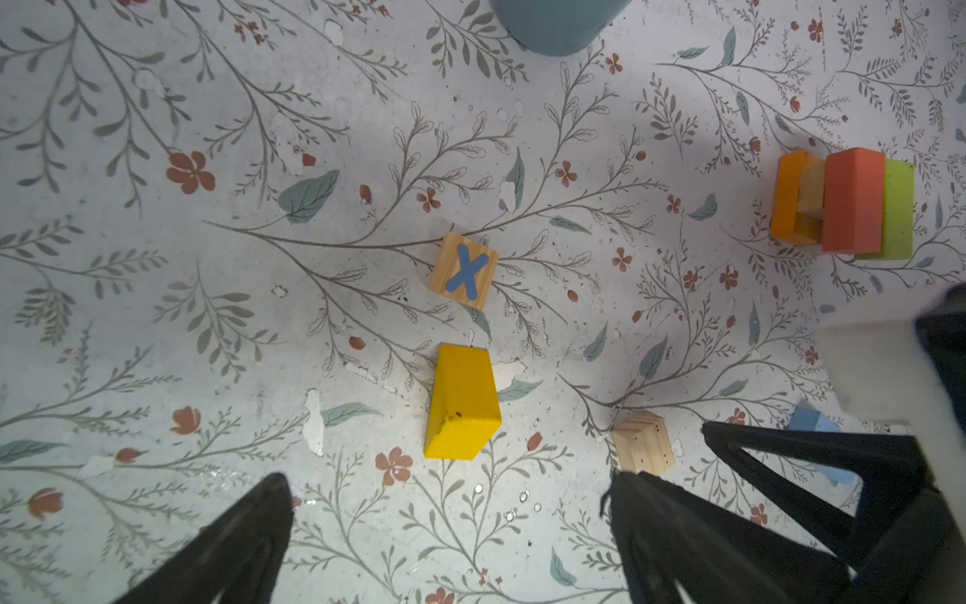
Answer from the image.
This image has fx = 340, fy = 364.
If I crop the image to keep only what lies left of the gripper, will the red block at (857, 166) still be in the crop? No
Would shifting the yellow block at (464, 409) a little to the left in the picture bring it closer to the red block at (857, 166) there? No
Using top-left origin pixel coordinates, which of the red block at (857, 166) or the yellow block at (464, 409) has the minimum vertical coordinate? The red block
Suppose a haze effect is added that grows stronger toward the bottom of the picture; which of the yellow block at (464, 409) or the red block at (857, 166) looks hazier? The yellow block
